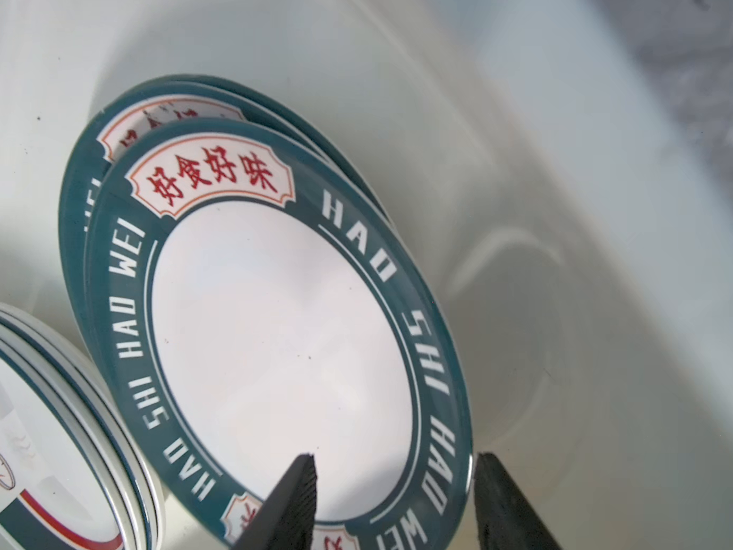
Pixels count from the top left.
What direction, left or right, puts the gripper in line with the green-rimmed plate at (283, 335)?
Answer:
left
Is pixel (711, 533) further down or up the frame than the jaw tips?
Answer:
down
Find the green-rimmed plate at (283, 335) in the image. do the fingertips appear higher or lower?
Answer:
lower
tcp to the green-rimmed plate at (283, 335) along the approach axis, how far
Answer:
5.6 cm
